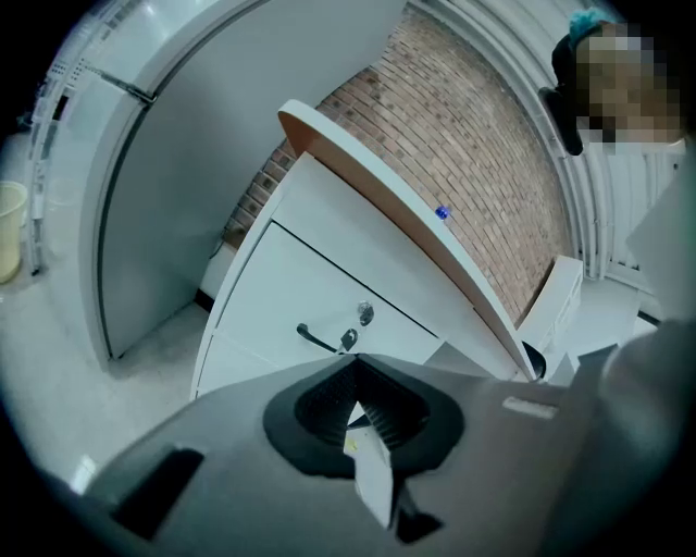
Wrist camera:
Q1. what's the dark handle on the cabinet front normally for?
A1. Pulling it open or closed

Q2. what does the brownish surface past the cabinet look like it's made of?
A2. Brick, or a brick-look covering

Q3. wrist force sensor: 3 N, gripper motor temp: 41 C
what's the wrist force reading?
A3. The wrist force sensor reads 3 N.

Q4. distance from camera to the brick wall at pixel (468,141)? I need it in cm. Just the number.
A4. 63.6

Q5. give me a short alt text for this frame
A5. Fisheye wrist-camera view of a gripper in front of a white cabinet, with a patterned surface behind it.

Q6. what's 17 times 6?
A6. 17 times 6 is 102.

